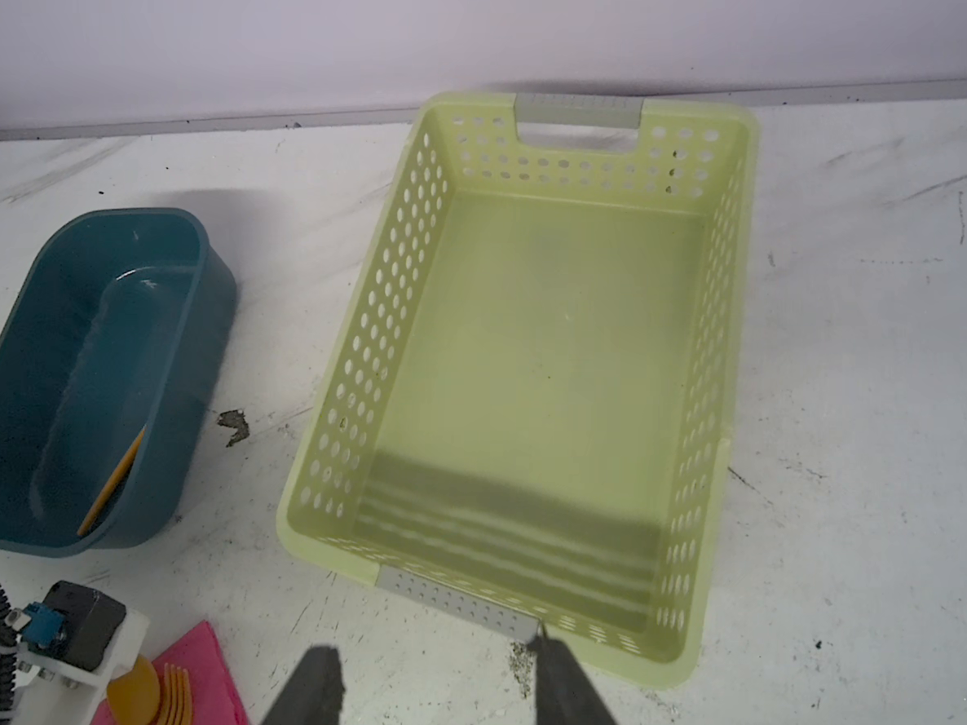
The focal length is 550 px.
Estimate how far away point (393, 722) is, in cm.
32.1
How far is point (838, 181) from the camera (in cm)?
37.4
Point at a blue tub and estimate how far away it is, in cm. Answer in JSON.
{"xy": [11, 426], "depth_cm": 42.5}
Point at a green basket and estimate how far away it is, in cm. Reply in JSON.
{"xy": [391, 356], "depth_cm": 38.6}
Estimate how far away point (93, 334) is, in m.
0.481
